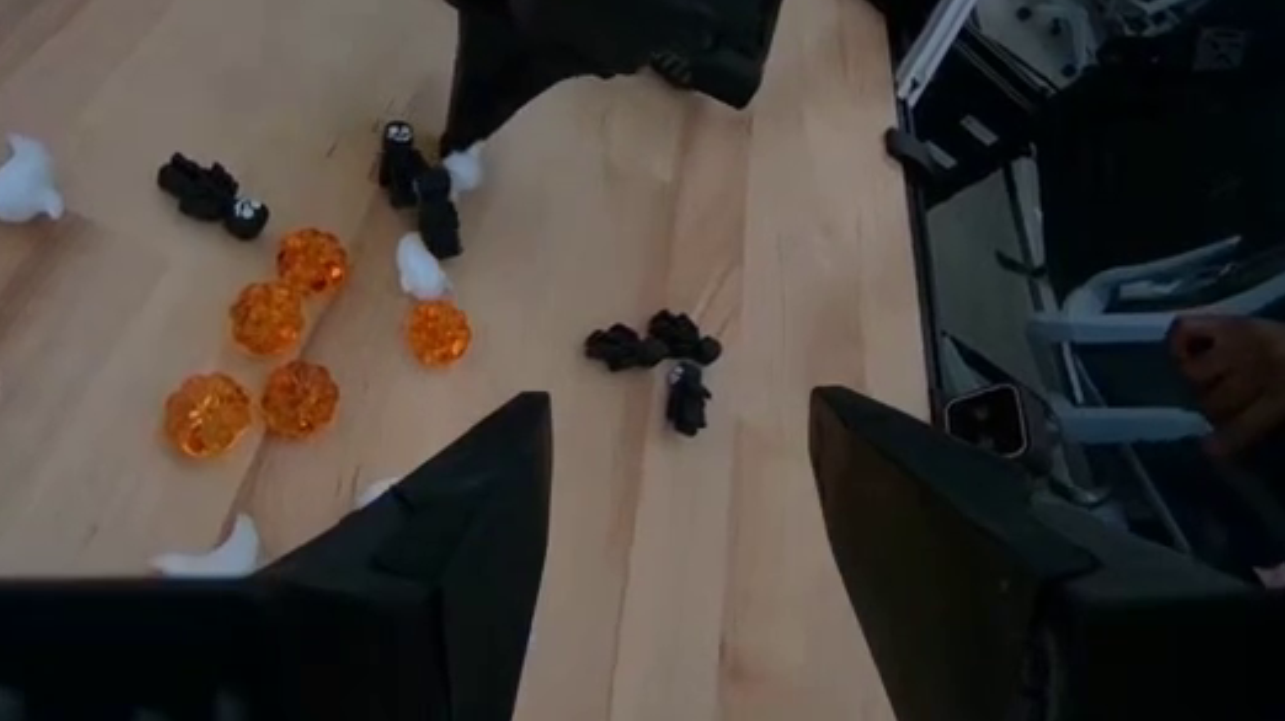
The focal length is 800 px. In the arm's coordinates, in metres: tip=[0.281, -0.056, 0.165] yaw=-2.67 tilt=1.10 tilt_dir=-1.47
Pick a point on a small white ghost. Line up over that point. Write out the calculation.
Small white ghost: pixel (422, 276)
Where the gripper would land: (297, 652)
Error right in the picture ≈ 0.009 m
Error up in the picture ≈ 0.126 m
Picture right, in the arm's axes = (cos(yaw), sin(yaw)) = (cos(-2.67), sin(-2.67)) = (-0.891, -0.454)
Picture up, in the arm's axes = (-sin(yaw), cos(yaw)) = (0.454, -0.891)
Move = error right * picture right + error up * picture up = 0.009 * (-0.891, -0.454) + 0.126 * (0.454, -0.891) = (0.049, -0.116) m
Target = tip + move = (0.281, -0.056) + (0.049, -0.116) = (0.330, -0.172) m
Distance to move = sqrt(0.049^2 + (-0.116)^2) = 0.126 m
Already lined up (within 0.02 m)? 0.126 >= 0.02, so no
